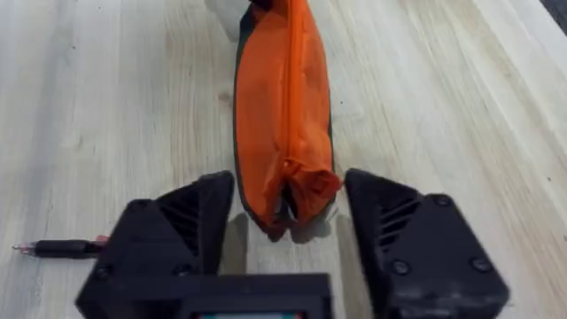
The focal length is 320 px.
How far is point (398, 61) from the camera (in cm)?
34.3
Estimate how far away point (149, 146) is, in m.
0.28
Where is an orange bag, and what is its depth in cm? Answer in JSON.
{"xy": [282, 106], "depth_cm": 21.0}
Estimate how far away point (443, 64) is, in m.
0.35
